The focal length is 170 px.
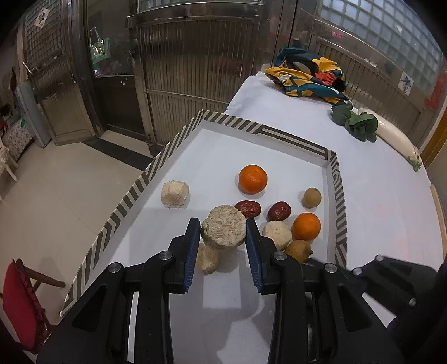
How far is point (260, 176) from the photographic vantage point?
19.1 cm

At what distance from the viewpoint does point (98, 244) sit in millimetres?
120

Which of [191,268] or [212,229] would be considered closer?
[191,268]

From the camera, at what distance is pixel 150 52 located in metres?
0.671

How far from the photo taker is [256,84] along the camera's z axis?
0.462 metres

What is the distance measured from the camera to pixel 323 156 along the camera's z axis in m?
0.235

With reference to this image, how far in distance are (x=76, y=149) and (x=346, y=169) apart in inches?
84.24

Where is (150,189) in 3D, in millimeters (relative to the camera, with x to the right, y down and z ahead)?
(-82, 7, 190)

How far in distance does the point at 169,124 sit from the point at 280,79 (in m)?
0.825

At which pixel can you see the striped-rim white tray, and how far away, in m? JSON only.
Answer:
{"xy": [179, 140], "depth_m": 0.221}

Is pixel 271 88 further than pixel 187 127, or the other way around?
pixel 271 88

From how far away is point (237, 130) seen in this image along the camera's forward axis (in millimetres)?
263

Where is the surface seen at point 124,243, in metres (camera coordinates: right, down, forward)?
(-0.103, 0.064, 0.154)

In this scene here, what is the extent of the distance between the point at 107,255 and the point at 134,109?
1379 millimetres

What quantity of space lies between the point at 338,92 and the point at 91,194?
1.592 meters

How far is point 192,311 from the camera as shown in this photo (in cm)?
12.3

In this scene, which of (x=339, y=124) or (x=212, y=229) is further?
(x=339, y=124)

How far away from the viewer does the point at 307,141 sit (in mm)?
232
